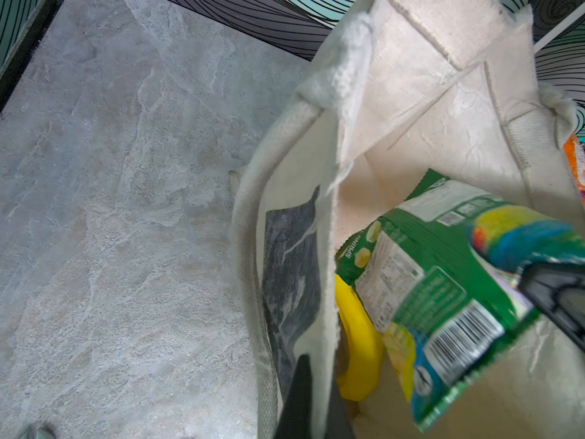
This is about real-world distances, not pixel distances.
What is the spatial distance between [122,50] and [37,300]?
1.017ft

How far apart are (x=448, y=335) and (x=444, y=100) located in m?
0.150

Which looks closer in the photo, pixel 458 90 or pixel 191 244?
pixel 458 90

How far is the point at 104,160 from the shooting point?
1.021ft

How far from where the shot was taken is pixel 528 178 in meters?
0.176

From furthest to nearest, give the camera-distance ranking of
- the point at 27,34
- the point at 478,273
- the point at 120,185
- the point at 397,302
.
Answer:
the point at 27,34 > the point at 120,185 > the point at 397,302 > the point at 478,273

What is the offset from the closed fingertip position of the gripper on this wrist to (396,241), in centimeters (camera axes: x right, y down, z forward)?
(6.6, -3.8, 7.1)

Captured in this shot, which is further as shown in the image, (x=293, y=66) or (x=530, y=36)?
(x=293, y=66)

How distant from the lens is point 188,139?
0.351 m

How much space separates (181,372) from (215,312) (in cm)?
6.4

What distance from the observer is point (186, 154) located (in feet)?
1.129

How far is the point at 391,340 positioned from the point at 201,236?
249 mm

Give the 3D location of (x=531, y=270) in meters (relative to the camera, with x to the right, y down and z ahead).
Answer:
(0.119, 0.023, 0.113)

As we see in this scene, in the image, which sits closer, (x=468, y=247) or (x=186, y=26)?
(x=468, y=247)

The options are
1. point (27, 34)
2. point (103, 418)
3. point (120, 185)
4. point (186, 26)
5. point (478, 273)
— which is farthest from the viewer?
point (186, 26)

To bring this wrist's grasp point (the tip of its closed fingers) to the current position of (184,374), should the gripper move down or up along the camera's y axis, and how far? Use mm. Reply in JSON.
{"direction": "down", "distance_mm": 105}

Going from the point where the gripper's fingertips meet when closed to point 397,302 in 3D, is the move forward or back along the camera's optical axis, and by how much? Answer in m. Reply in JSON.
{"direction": "forward", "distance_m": 0.057}

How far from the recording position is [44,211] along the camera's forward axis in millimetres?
279

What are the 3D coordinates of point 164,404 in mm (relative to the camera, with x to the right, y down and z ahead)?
(-131, 179, 260)

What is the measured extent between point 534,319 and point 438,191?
0.088m

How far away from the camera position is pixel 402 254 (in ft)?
0.515

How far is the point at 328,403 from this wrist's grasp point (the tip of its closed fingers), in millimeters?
30

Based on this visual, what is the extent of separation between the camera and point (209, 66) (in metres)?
0.397

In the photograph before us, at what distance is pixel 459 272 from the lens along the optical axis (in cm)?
13.2

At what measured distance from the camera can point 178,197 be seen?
1.065 ft

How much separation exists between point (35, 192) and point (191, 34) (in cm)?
29.7

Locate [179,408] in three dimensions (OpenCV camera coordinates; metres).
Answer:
(-0.117, 0.185, 0.263)
